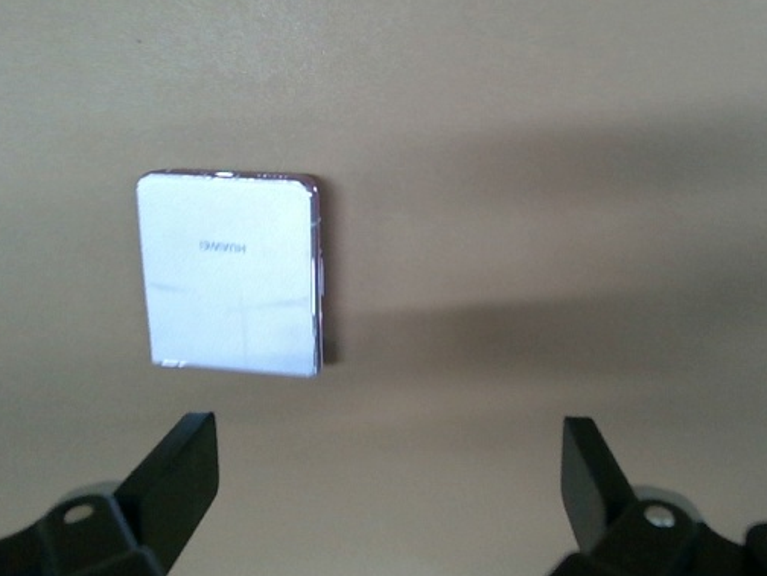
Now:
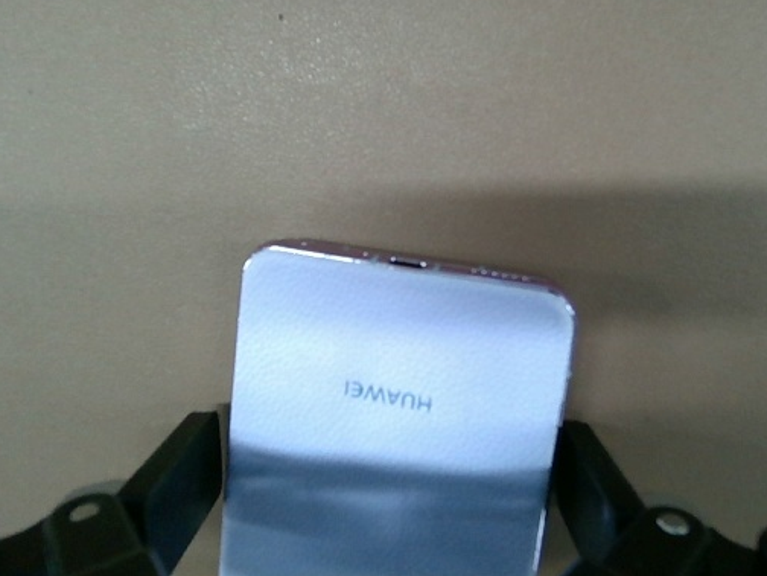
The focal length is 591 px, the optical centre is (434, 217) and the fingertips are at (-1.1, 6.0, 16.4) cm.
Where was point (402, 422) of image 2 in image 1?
[232, 260]
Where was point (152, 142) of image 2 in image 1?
[74, 128]
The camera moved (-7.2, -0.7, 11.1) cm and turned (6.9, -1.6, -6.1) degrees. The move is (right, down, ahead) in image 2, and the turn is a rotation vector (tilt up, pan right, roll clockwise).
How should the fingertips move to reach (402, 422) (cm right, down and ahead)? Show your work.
Same point in image 1: (232, 260)
Lens distortion: small
Without the rotation = (232, 260) rotated by (-6.9, 1.6, 6.1) degrees = (240, 311)
Disparity in x = 240 - 402 = -162 px
Pixels from centre = 240 - 434 = -194 px
Depth = (focal length · move right - pixels from centre · move ahead) / disparity = (591 · (-7.2) - (-194) · 11.1) / (-162) = (-4255.2 - (-2153.4)) / (-162) = -2101.8 / (-162) = 13.0 cm
Right of the camera = (x - centre x) · depth / focal length = (402 - 434) · 13.0 / 591 = -0.7 cm
Down from the camera = (y - centre y) · depth / focal length = (422 - 217) · 13.0 / 591 = 4.5 cm
Offset = (right, down, depth) - fingertips = (-0.7, 4.5, 13.0) - (-1.1, 6.0, 16.4) = (0.4, -1.5, -3.4) cm
If I closed now, would that point be between the fingertips? no
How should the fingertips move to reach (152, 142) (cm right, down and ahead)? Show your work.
Same point in image 1: (74, 128)
Lens distortion: too large to triangulate
Depth by eye ≈ 14.8 cm
Right of the camera = (x - centre x) · depth / focal length = (152 - 434) · 14.8 / 591 = -7.1 cm
Down from the camera = (y - centre y) · depth / focal length = (142 - 217) · 14.8 / 591 = -1.9 cm
Offset = (right, down, depth) - fingertips = (-7.1, -1.9, 14.8) - (-1.1, 6.0, 16.4) = (-6.0, -7.9, -1.6) cm
If I closed now, would that point be between the fingertips? no
